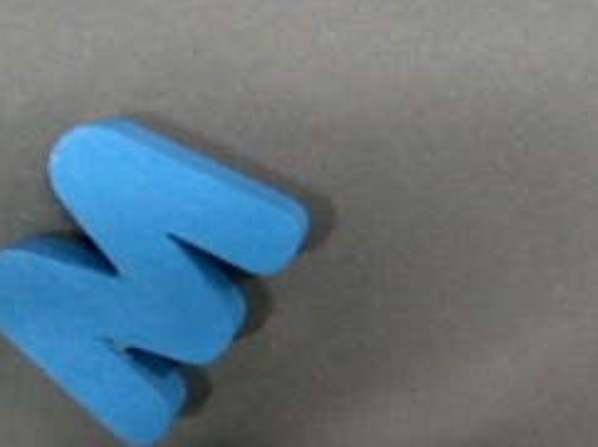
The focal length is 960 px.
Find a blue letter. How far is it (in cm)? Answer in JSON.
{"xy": [134, 275], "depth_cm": 12.1}
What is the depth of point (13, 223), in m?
0.127
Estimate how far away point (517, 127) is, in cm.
12.2
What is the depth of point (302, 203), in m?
0.125
